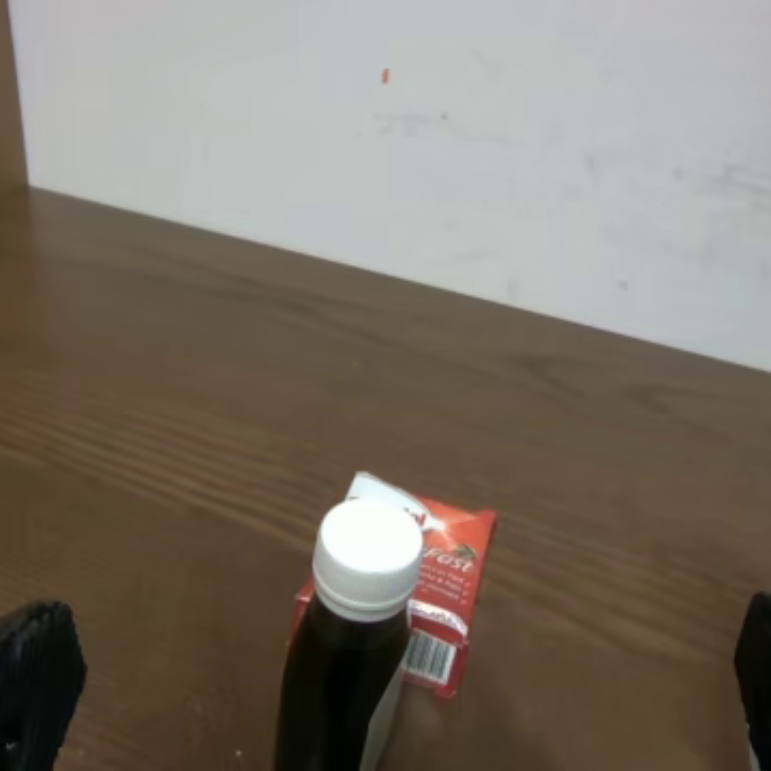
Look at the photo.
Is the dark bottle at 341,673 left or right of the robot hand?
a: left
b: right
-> a
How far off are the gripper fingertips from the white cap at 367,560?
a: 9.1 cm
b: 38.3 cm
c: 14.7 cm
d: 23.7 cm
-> a
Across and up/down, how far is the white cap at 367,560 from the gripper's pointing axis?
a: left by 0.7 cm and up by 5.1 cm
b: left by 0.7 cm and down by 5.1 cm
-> b
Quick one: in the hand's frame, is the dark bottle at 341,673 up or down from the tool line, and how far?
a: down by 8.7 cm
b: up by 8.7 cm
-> a
